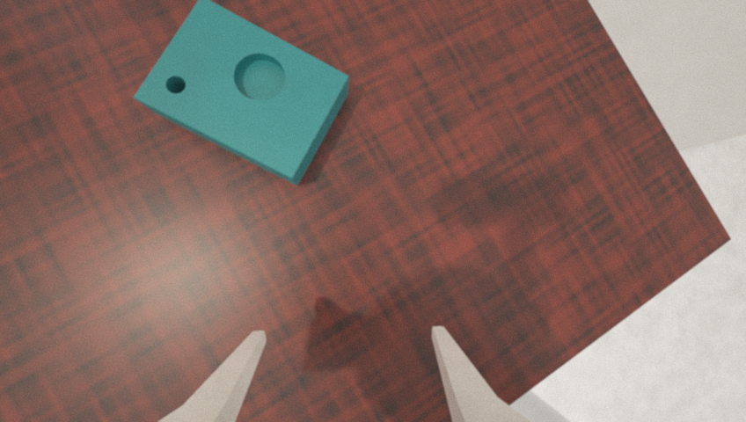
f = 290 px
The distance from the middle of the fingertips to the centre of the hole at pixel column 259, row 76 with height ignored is 5 inches.
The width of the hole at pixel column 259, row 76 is 1 inch.
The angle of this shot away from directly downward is 9 deg.
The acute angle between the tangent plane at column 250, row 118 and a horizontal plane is 0 deg.
